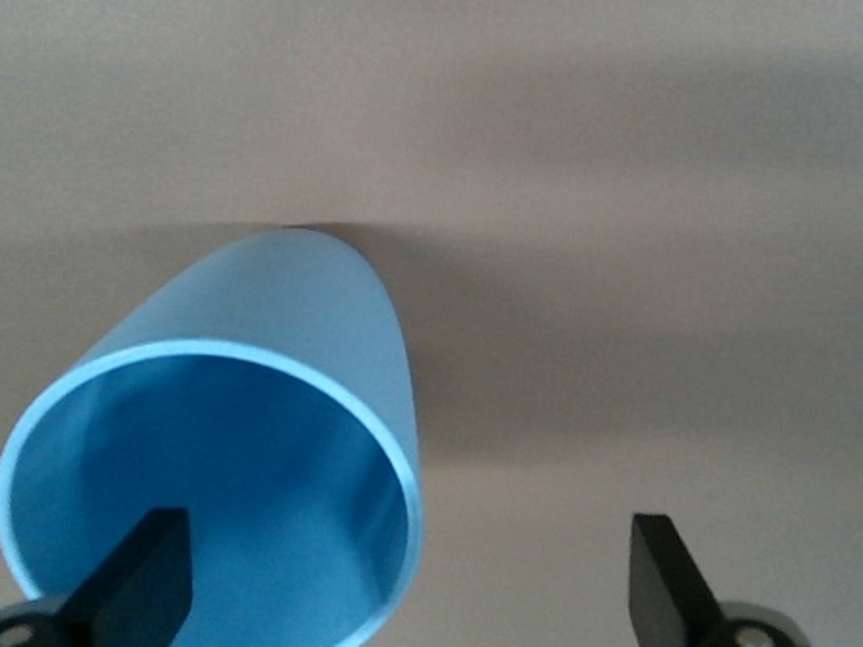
<question>By how much should the gripper move forward to bring its tips level with the light-blue cup seen at column 249, row 400?</question>
<answer>62 millimeters</answer>
<question>How far sideways must you move the gripper to be aligned with the light-blue cup seen at column 249, row 400?</question>
<answer>Left 54 millimeters</answer>
